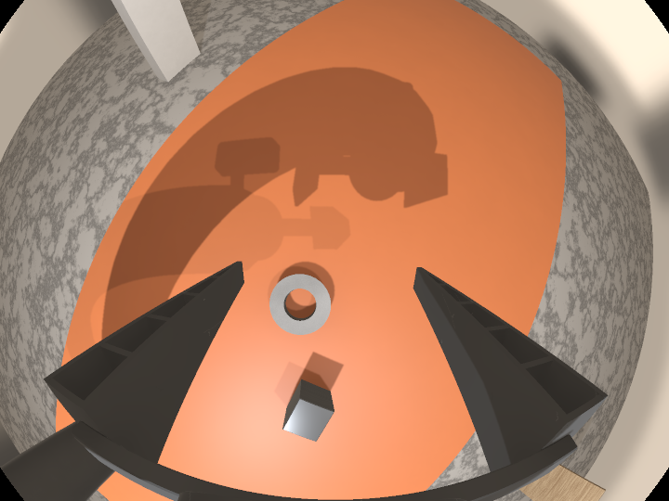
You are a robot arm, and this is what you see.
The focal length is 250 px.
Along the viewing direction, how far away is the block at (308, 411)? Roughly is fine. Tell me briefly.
Roughly 19 cm.
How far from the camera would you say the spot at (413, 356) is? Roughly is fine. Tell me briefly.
Roughly 26 cm from the viewpoint.
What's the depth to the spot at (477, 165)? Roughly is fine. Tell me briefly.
30 cm, roughly.
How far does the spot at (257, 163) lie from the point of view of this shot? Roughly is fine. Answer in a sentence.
The depth is 27 cm.
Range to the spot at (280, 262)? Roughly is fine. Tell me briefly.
Maybe 26 cm.
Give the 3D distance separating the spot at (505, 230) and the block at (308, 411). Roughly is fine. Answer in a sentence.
I'd say 33 cm.
